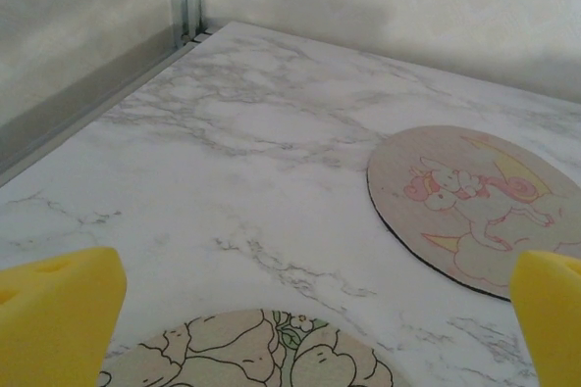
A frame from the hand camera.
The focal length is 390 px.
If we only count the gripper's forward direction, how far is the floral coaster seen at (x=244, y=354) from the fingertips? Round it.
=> ~0.04m
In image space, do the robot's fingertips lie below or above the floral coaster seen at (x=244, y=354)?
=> above
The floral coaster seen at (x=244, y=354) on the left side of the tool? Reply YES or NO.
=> YES
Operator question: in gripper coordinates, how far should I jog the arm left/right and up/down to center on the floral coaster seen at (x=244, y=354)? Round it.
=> left 0.03m and down 0.10m
